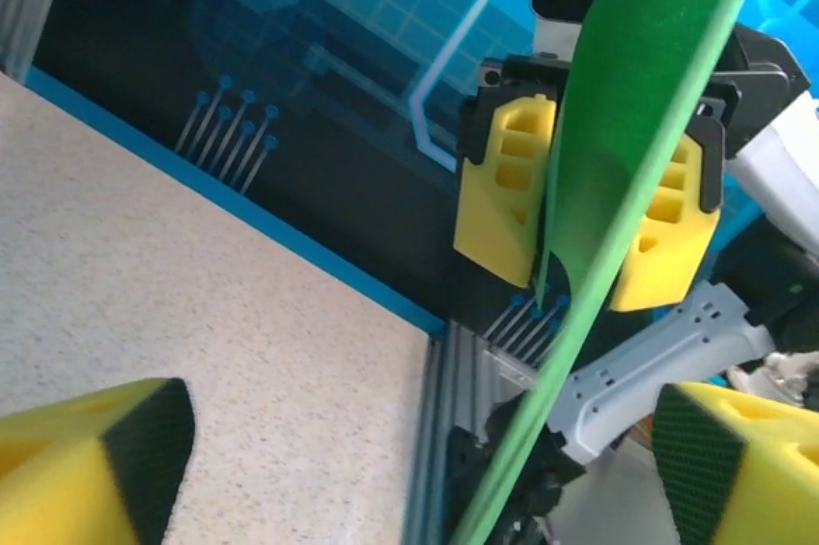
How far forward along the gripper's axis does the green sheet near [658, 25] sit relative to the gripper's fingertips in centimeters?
3.5 centimeters
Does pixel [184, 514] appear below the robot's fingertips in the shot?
Yes
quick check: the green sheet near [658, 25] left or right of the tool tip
Right
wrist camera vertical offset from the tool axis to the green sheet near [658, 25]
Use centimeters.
Up 5.8 centimeters
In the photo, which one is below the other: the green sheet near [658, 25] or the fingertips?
The fingertips
